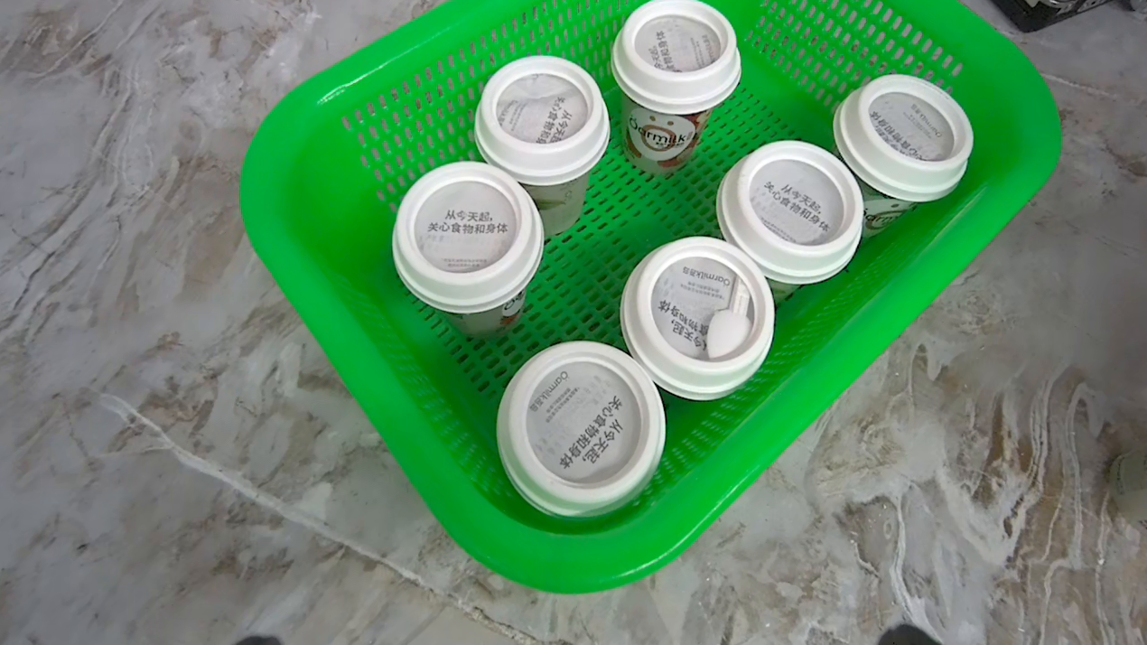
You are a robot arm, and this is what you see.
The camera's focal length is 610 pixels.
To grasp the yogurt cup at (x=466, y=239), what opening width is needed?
approx. 68 mm
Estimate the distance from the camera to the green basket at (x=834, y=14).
approx. 385 mm
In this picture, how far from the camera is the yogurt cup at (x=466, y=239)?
approx. 291 mm
